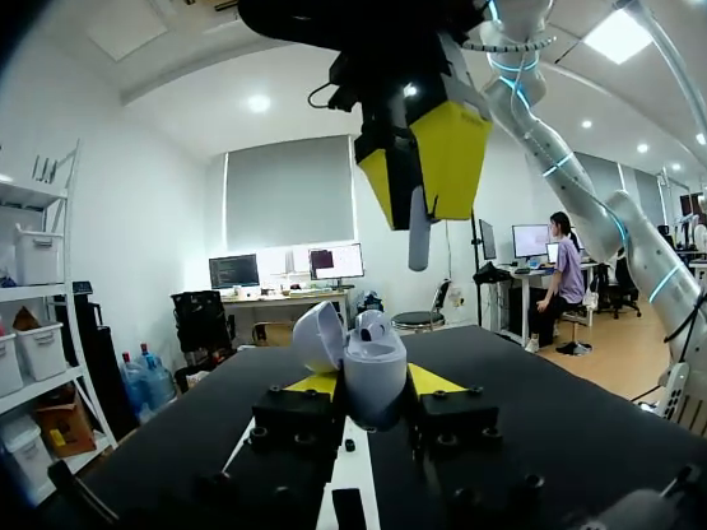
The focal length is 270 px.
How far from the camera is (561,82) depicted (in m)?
1.47

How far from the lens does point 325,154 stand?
2.98m

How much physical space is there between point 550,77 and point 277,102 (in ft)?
8.36

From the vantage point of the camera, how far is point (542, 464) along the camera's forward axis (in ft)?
0.50

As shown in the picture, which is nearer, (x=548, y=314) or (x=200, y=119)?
(x=548, y=314)

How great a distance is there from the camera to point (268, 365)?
1.844 feet

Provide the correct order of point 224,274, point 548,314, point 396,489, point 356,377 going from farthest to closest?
point 224,274 → point 548,314 → point 396,489 → point 356,377

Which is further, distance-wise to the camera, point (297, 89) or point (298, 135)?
point (298, 135)

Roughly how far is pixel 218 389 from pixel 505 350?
0.57 meters

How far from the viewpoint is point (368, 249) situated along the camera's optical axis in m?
2.96

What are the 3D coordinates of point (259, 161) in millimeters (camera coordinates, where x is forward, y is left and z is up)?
(2995, 1178, 1269)

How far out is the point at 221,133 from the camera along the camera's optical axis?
243.1 centimetres

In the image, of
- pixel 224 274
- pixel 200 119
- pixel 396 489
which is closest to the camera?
pixel 396 489

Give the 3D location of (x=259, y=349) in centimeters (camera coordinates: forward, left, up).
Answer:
(68.6, 26.3, -23.2)

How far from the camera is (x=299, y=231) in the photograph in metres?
2.98

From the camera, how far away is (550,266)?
2090 millimetres

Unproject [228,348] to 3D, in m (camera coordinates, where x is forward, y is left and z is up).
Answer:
(2.031, 1.070, -0.701)

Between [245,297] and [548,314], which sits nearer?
[548,314]

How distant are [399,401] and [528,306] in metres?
2.50

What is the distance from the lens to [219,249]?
2.99 m

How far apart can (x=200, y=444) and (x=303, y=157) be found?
10.329 ft

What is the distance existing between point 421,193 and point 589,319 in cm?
325.7

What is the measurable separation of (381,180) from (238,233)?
321.6 cm
